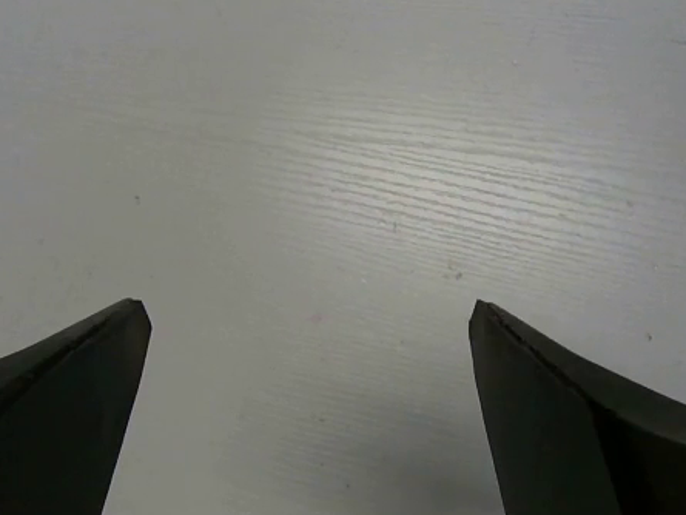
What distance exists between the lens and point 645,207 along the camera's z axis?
284mm

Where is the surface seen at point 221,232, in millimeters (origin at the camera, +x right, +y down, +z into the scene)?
(-68, -14, 335)

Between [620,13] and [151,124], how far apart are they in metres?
0.257

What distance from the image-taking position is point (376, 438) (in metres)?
0.308

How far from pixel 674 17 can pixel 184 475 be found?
0.343m

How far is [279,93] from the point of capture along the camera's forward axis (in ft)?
1.088

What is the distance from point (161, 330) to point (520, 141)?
0.219 m

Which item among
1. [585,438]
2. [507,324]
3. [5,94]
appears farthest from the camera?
[5,94]

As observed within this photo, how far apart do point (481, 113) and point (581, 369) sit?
0.740ft

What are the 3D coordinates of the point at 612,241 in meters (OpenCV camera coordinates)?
(0.128, -0.008, 0.286)

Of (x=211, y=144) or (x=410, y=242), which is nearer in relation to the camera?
(x=410, y=242)

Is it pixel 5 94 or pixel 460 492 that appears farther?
pixel 5 94

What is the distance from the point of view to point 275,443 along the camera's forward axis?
0.321 metres

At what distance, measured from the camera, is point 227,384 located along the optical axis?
1.080 ft

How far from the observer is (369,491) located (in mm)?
308

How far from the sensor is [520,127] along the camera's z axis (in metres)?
0.299

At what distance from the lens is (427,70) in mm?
313

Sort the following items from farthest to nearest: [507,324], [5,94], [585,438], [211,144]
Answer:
[5,94]
[211,144]
[507,324]
[585,438]

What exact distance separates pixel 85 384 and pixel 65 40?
325 millimetres

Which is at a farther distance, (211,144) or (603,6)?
(211,144)

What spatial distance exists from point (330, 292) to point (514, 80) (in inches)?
5.59

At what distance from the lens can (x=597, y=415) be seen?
8.2 centimetres

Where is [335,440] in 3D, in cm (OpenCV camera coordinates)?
(-0.4, 9.4, 31.3)
